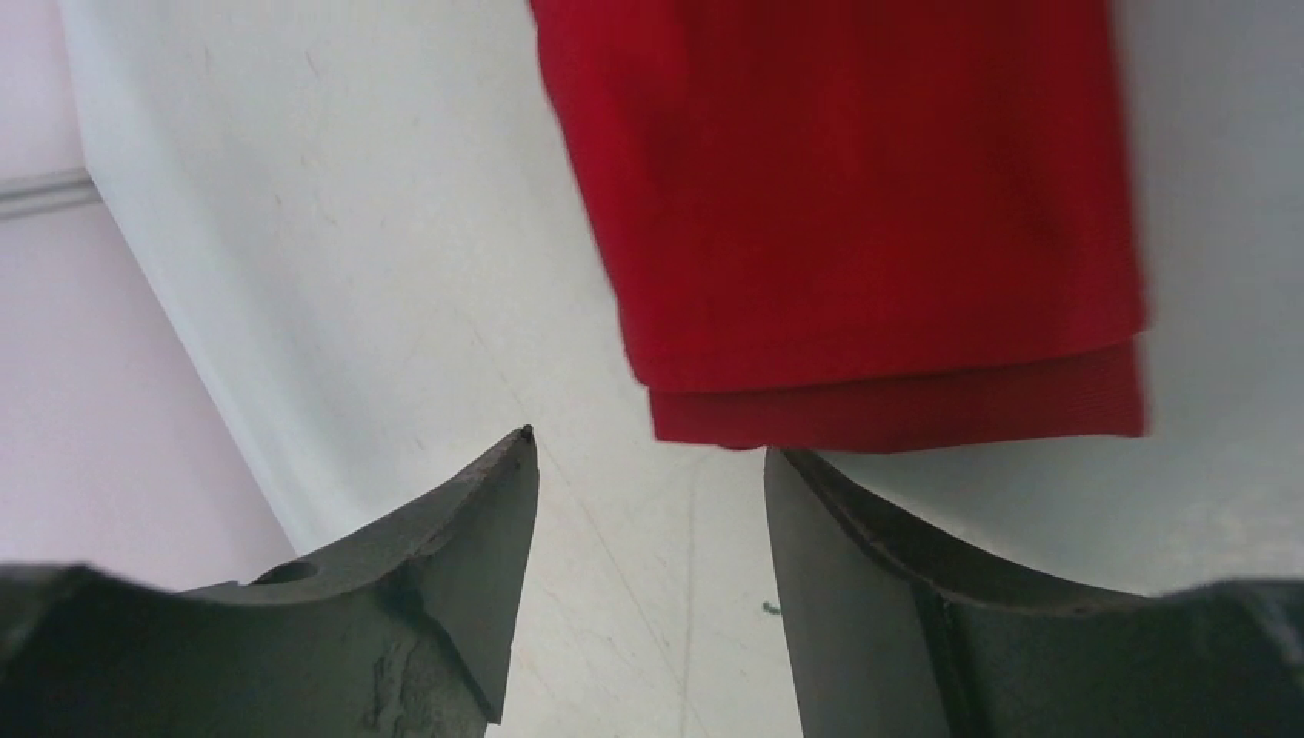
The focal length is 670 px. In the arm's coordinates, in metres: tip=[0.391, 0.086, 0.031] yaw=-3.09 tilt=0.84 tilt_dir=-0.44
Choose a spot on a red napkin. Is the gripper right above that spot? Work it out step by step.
Red napkin: at (849, 157)
Where the gripper would land: (711, 406)
Offset right in the image ≈ 0.034 m
Offset up in the image ≈ 0.067 m
Image right, in the arm's axes = (cos(yaw), sin(yaw)) = (cos(-3.09), sin(-3.09)) = (-0.999, -0.052)
Image up, in the arm's axes = (-sin(yaw), cos(yaw)) = (0.052, -0.999)
Move = offset right × image right + offset up × image up = 0.034 × (-0.999, -0.052) + 0.067 × (0.052, -0.999) = (-0.030, -0.069) m
New position = tip + move = (0.391, 0.086) + (-0.030, -0.069) = (0.361, 0.017) m
Length of the move = √((-0.030)² + (-0.069)²) = 0.075 m
Lined up (within 0.02 m)? 0.075 ≥ 0.02, so no
